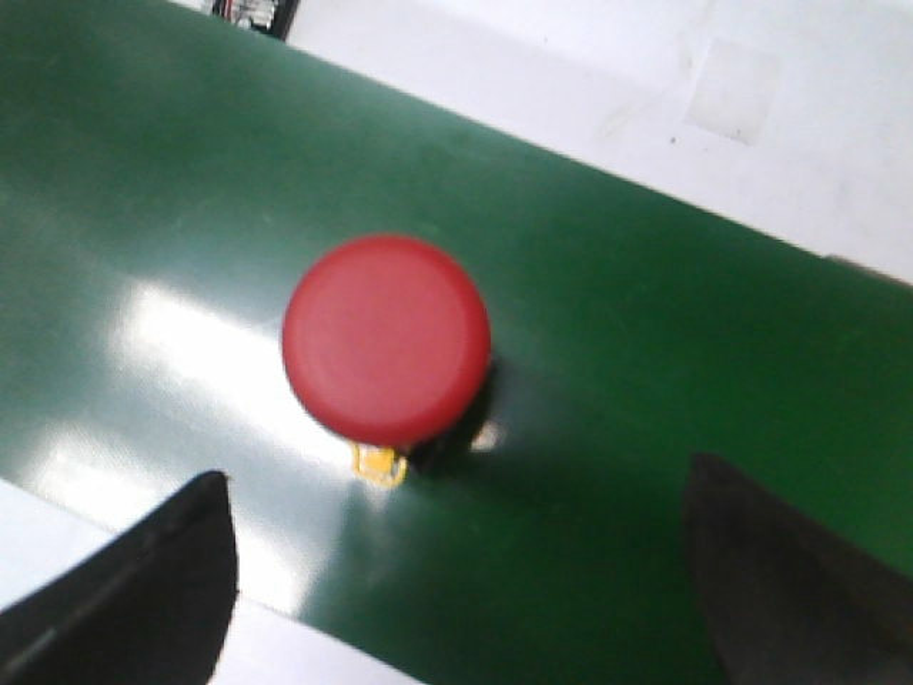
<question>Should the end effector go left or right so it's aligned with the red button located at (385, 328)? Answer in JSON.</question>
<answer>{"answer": "left"}</answer>
